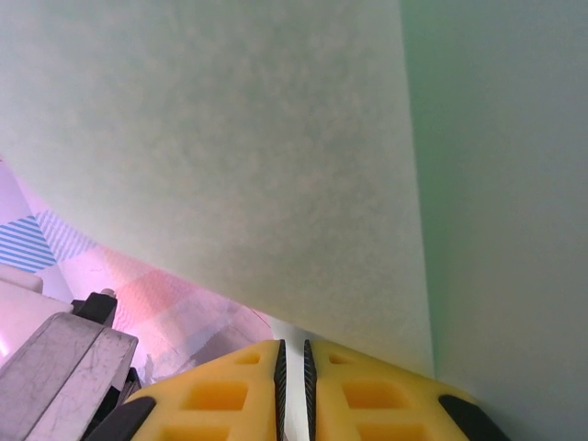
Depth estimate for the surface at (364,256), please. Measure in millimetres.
Around 65 mm.

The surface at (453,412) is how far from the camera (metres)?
Around 0.058 m.

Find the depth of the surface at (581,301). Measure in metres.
Around 0.043 m.

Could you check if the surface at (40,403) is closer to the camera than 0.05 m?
No.

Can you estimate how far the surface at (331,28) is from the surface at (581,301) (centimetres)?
Around 4.8 cm.

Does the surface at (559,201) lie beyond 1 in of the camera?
Yes.

